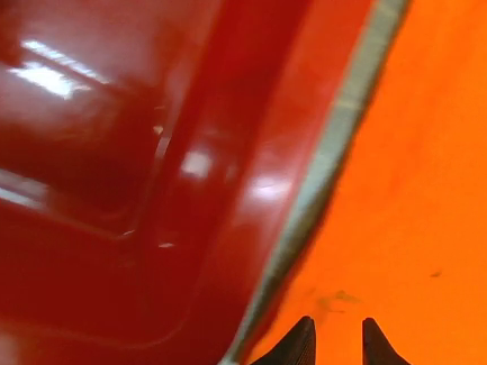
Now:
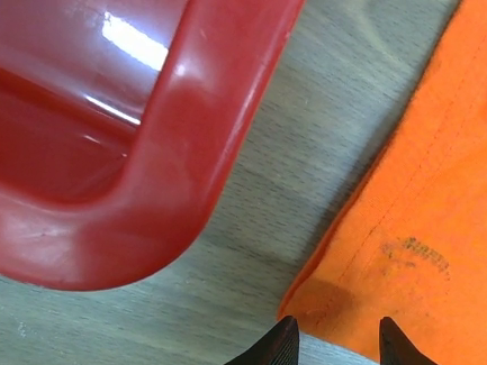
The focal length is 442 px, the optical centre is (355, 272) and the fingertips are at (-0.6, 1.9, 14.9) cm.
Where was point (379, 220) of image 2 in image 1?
[317, 279]
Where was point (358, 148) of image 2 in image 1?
[294, 226]
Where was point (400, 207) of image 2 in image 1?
[332, 267]
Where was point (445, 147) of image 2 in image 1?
[363, 219]
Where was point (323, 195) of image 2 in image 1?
[272, 266]
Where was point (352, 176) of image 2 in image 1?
[291, 248]
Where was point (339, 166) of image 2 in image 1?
[282, 241]
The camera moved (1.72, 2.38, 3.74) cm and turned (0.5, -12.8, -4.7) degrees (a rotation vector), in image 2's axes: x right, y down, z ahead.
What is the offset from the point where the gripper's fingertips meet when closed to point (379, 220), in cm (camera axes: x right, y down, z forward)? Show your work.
Same point in image 1: (317, 279)
Lens distortion: small
Without the rotation = (317, 279) rotated by (-0.5, 12.8, 4.7) degrees = (416, 284)
Disparity in y = 284 - 220 = 64 px
Pixels from centre = 284 - 272 = 12 px
Depth = (focal length · move down - pixels from centre · move ahead) / disparity = (442 · 2.38 - 12 · 3.74) / 64 = (1051.96 - 44.88) / 64 = 1007.08 / 64 = 15.7 cm
Right of the camera = (x - centre x) · depth / focal length = (379 - 355) · 15.7 / 442 = 0.9 cm
Down from the camera = (y - centre y) · depth / focal length = (220 - 272) · 15.7 / 442 = -1.8 cm
From the fingertips = (right, down, depth) - fingertips = (0.9, -1.8, 15.7) - (-0.6, 1.9, 14.9) = (1.5, -3.7, 0.8) cm
Between the fingers? no
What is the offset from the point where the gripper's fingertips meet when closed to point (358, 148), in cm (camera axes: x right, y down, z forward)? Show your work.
Same point in image 1: (294, 226)
Lens distortion: small
Without the rotation = (294, 226) rotated by (-0.5, 12.8, 4.7) degrees = (397, 229)
Disparity in y = 229 - 148 = 81 px
Pixels from centre = 229 - 272 = -43 px
Depth = (focal length · move down - pixels from centre · move ahead) / disparity = (442 · 2.38 - (-43) · 3.74) / 81 = (1051.96 - (-160.82)) / 81 = 1212.78 / 81 = 15.0 cm
Right of the camera = (x - centre x) · depth / focal length = (358 - 355) · 15.0 / 442 = 0.1 cm
Down from the camera = (y - centre y) · depth / focal length = (148 - 272) · 15.0 / 442 = -4.2 cm
From the fingertips = (right, down, depth) - fingertips = (0.1, -4.2, 15.0) - (-0.6, 1.9, 14.9) = (0.7, -6.1, 0.1) cm
Between the fingers? no
